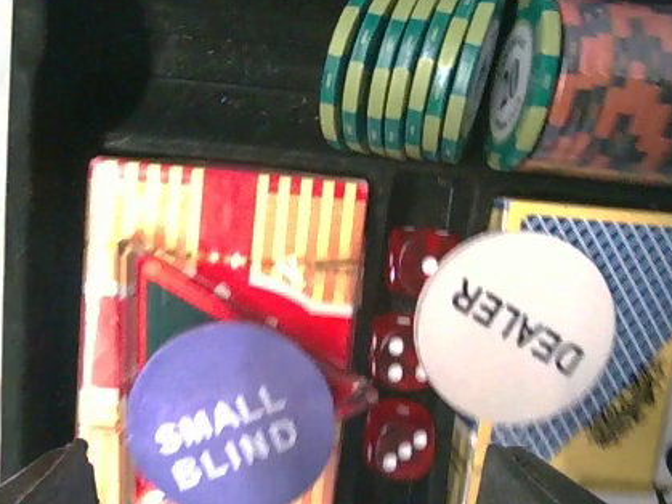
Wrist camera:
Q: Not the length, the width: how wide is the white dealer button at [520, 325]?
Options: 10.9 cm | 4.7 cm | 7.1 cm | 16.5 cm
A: 4.7 cm
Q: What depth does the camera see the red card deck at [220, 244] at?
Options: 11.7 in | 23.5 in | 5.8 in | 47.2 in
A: 5.8 in
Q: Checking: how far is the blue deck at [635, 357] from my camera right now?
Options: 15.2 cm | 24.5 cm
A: 15.2 cm
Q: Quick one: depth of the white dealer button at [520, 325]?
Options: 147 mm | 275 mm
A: 147 mm
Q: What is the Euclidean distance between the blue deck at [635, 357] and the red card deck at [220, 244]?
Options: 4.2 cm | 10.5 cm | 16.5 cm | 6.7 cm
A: 10.5 cm
